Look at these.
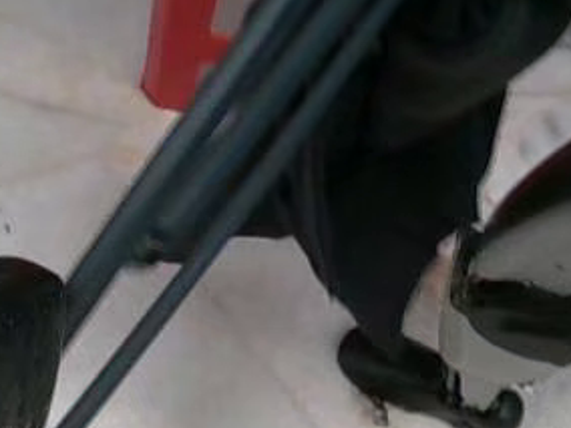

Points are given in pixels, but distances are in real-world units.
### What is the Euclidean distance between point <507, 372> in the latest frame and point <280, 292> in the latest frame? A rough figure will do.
Around 12 in

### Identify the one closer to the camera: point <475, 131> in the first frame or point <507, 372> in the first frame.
Point <475, 131> in the first frame

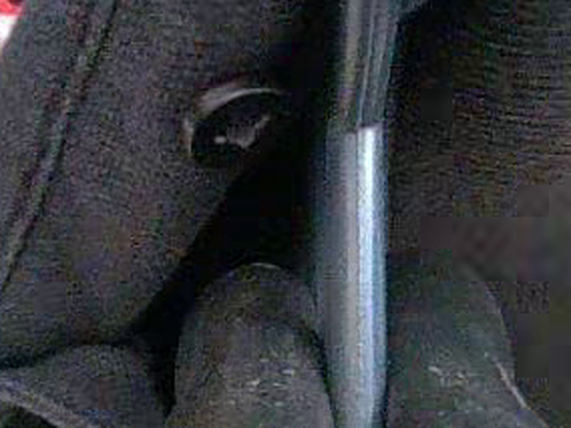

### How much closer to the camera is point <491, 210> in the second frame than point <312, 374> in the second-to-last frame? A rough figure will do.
26 in

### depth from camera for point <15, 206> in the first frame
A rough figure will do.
Around 32 in

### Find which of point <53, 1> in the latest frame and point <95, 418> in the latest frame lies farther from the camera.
Point <95, 418> in the latest frame

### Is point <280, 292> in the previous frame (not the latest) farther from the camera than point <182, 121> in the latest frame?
Yes

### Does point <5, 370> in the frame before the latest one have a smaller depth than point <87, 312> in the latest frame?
Yes

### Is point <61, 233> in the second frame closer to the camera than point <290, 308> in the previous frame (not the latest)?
Yes

